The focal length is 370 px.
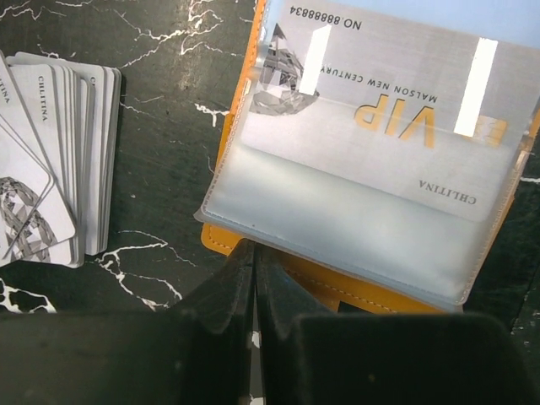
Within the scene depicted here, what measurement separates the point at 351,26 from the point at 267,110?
3.7 cm

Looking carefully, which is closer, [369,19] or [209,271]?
[369,19]

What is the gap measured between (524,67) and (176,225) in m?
0.137

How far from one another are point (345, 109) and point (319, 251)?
46 millimetres

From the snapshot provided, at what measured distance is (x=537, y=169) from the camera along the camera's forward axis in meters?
0.126

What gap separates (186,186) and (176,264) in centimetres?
3.7

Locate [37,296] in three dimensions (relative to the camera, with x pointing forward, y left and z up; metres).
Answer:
(0.190, 0.125, -0.051)

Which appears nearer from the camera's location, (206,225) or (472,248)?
(472,248)

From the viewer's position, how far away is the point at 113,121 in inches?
6.25

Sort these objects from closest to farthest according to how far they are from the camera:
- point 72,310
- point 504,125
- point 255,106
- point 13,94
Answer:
point 504,125, point 255,106, point 13,94, point 72,310

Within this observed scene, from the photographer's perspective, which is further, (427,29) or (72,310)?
(72,310)

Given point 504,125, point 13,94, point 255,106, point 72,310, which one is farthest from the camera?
point 72,310

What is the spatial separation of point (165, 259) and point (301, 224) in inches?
3.04

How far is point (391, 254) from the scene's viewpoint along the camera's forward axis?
0.374 ft

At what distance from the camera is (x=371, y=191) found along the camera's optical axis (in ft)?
0.379

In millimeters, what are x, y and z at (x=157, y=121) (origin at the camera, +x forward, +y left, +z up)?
(156, 49, 35)

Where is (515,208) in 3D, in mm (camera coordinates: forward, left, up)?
(129, -86, -2)

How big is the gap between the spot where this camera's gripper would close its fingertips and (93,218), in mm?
77

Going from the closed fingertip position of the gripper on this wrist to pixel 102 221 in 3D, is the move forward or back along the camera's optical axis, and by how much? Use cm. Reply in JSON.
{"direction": "forward", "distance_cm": 1.8}

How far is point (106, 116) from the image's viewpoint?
0.156 metres

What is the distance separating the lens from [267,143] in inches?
4.90

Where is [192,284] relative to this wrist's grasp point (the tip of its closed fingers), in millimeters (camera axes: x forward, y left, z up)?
(17, 29, -19)

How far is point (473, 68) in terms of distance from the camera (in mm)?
107

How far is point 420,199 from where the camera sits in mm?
112

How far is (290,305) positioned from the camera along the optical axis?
0.082 meters

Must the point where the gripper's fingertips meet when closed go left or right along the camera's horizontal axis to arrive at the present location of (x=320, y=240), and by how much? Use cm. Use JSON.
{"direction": "right", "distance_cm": 2.3}

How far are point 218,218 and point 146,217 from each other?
55 mm
